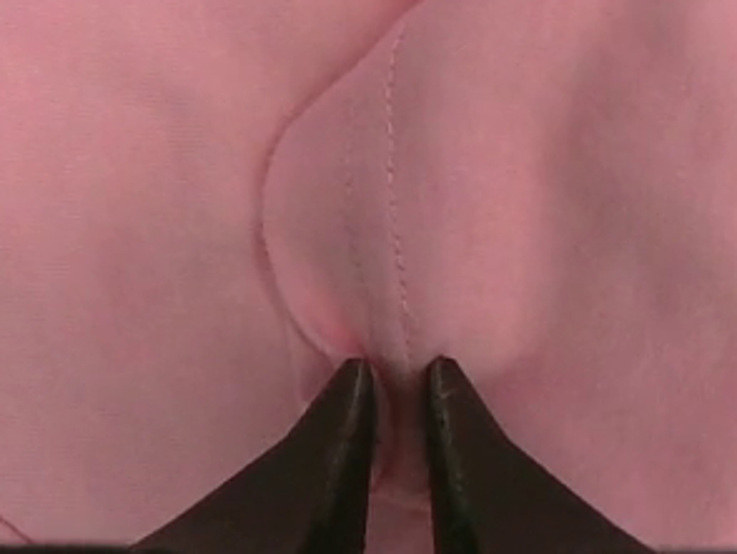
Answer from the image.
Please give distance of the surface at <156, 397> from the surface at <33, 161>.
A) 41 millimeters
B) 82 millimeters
A
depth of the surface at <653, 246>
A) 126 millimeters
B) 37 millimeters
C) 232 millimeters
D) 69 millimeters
A
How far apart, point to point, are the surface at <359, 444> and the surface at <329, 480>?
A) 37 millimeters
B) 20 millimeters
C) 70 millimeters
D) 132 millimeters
B
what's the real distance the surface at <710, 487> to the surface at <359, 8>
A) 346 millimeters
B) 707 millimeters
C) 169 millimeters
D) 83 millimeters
D
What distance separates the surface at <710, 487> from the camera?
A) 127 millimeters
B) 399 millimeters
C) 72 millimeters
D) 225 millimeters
A
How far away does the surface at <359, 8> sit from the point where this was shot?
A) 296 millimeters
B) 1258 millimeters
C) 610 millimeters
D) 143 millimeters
D
